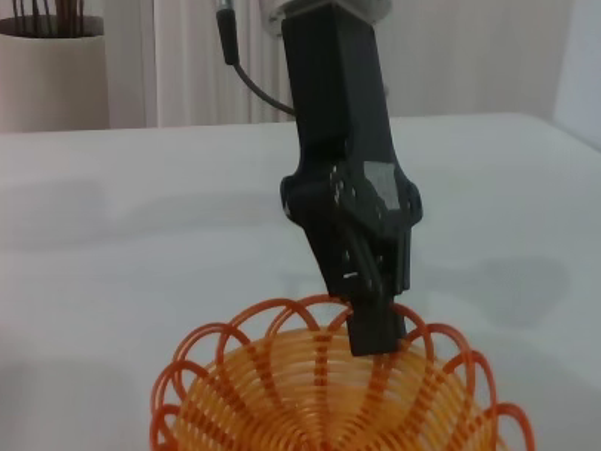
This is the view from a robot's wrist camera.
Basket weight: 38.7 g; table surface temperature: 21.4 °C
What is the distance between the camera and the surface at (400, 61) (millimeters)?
1401
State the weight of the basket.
The basket weighs 38.7 g.
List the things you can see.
A woven basket, a black robotic gripper or arm with a cable, a white table, and a pale pot holding thin dark sticks are in view.
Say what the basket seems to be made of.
Woven wicker or plastic strands
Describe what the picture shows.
A black jointed device reaches down to the rim of an orange woven basket on a white table, with a pale pot of thin sticks in the background.
